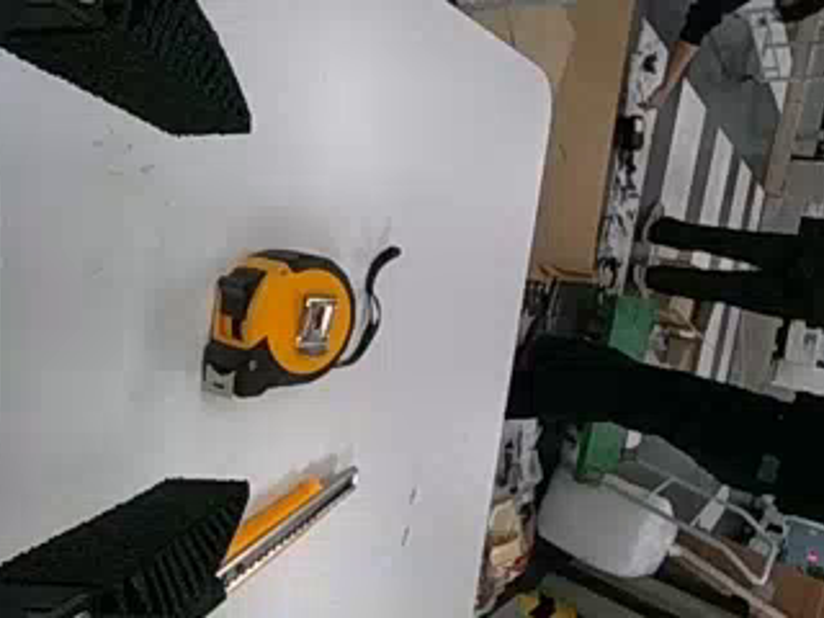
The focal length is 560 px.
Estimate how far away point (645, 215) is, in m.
3.034
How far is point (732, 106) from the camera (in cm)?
411.8
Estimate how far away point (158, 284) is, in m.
0.278
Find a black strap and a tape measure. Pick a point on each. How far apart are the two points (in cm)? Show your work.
Black strap: pixel (392, 251), depth ~ 38.5 cm
Tape measure: pixel (284, 302), depth ~ 29.5 cm
Gap across the image ~ 5.8 cm
Depth gap = 38.5 - 29.5 = 9.0 cm
Straight-line distance = sqrt(gap across the image**2 + depth gap**2) = sqrt(5.8**2 + 9.0**2) = 10.7 cm
